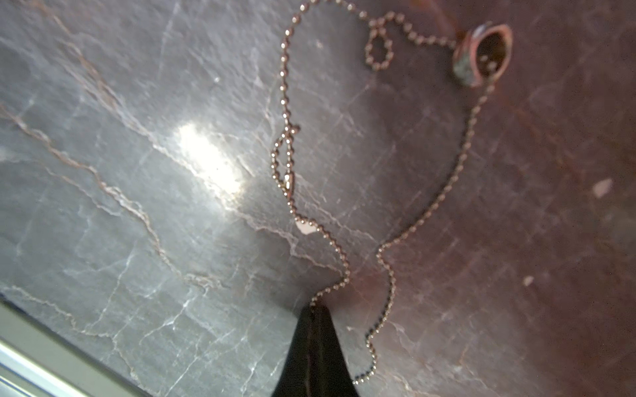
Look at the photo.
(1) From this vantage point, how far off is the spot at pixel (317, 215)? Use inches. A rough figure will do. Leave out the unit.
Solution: 3
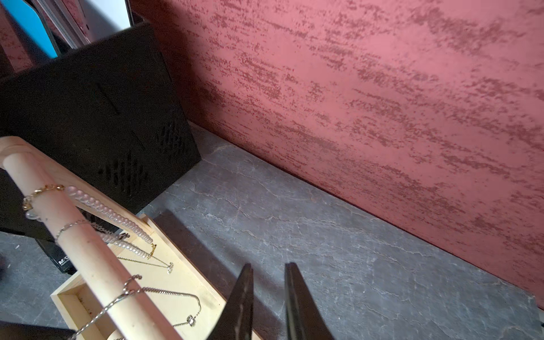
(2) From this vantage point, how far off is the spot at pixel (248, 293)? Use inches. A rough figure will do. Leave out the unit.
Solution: 3
